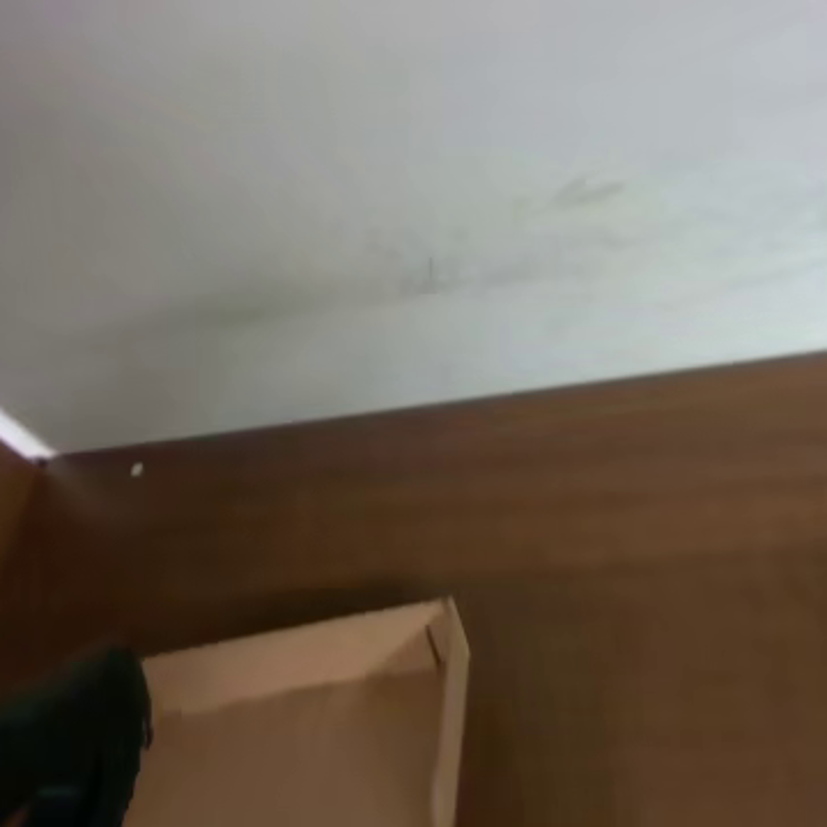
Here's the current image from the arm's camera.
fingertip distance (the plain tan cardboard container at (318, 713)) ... 0.412 m
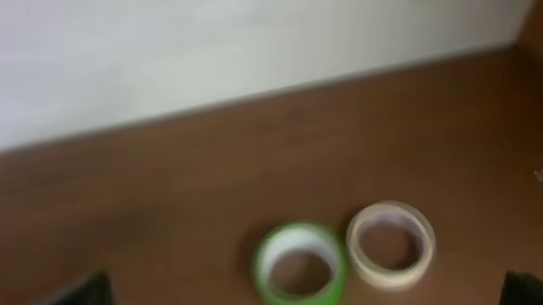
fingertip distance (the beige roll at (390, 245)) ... 0.397 m
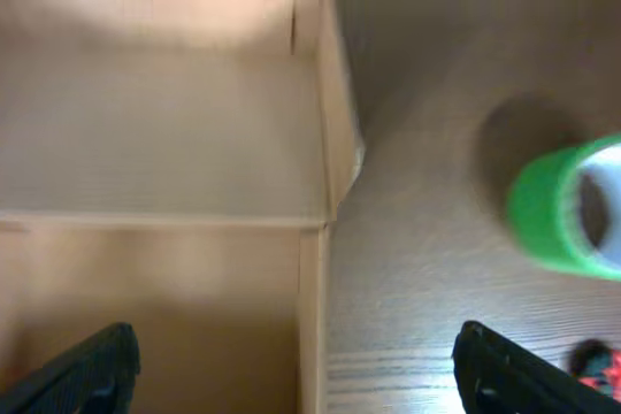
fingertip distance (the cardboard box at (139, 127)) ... 0.146 m
